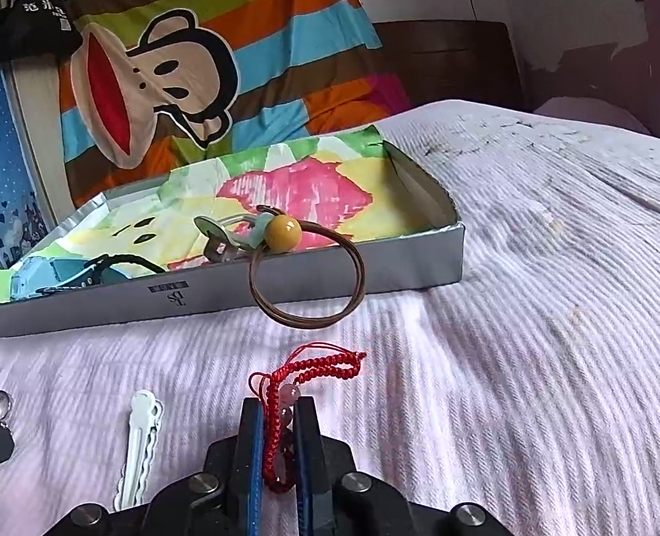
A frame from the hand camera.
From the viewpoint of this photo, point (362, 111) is 124.1 centimeters away.
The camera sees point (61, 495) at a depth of 10.3 centimeters.
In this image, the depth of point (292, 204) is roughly 33.8 centimeters.
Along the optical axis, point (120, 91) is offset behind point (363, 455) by 104.9 centimeters.
